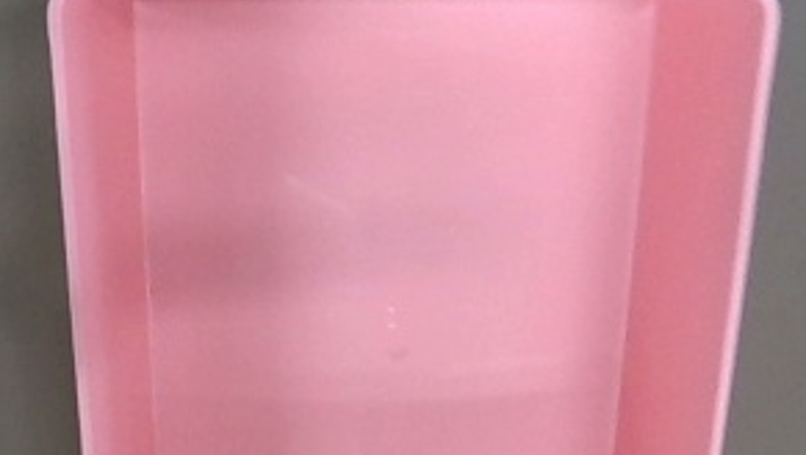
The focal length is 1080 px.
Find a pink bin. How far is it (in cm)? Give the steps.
Position in the image: (702, 287)
Opposite edges: (76, 366), (732, 366)
Apparent size = 732 - 76 = 656 px
Real size ≈ 24.2 cm
Depth = focal length × real size / apparent size = 1080 × 24.2 / 656 = 39.8 cm
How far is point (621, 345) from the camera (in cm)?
49.5
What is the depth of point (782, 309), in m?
0.492
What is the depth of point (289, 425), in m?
0.505
